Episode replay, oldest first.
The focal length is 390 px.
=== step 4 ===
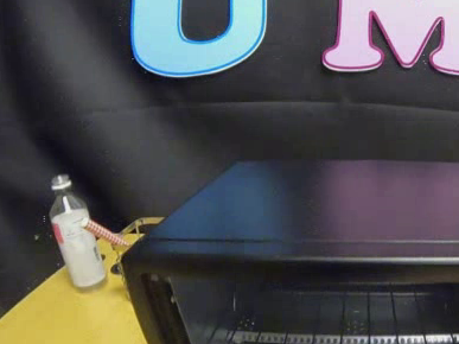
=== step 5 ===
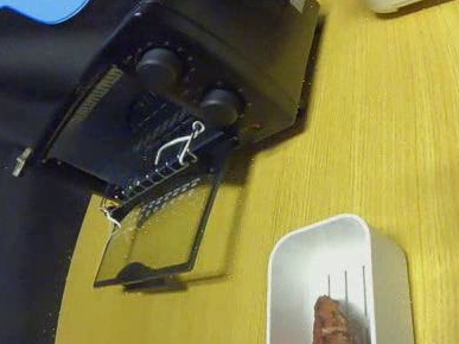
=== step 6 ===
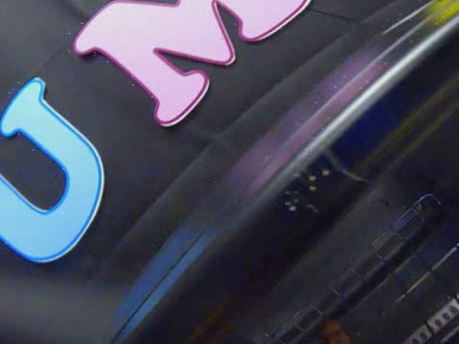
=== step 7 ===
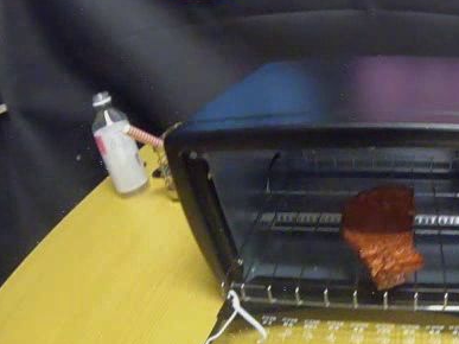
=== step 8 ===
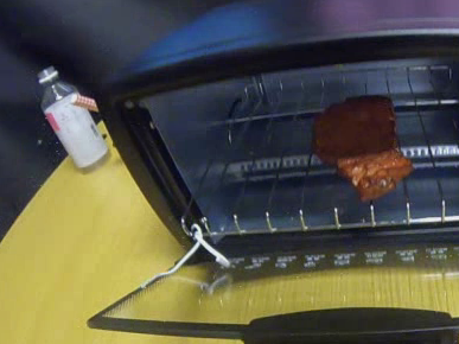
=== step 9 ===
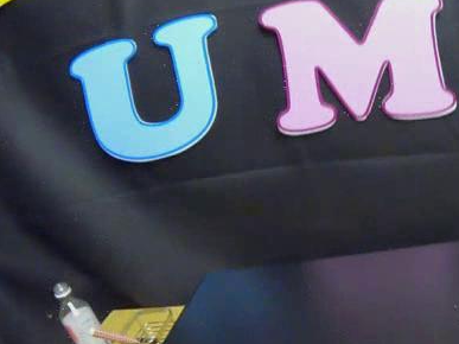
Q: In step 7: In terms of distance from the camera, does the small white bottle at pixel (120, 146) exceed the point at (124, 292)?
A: Yes
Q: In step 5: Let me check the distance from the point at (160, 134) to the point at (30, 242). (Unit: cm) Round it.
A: About 86 cm
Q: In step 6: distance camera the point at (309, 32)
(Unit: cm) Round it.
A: About 63 cm
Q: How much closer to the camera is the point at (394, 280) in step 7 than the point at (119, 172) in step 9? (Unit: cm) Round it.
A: 57 cm
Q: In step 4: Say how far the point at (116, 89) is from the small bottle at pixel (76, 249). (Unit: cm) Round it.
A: About 39 cm
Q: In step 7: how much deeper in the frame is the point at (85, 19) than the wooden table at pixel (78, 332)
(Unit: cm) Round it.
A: About 40 cm
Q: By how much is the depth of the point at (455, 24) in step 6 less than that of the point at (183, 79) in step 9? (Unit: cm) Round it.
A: 69 cm
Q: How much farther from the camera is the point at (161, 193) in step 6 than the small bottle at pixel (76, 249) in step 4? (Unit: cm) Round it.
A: 14 cm
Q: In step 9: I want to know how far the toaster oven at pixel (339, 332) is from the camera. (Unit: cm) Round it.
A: About 27 cm
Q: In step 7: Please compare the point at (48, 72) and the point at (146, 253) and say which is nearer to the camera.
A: The point at (146, 253)
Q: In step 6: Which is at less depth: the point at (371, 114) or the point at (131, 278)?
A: The point at (371, 114)
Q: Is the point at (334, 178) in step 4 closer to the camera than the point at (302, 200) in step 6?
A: No
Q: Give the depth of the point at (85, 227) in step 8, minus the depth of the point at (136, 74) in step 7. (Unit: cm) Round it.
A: -36 cm
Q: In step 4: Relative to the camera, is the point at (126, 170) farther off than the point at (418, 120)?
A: Yes
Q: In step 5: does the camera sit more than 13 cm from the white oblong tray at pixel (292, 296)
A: Yes
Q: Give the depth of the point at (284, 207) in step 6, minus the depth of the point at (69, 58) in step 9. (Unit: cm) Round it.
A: -70 cm
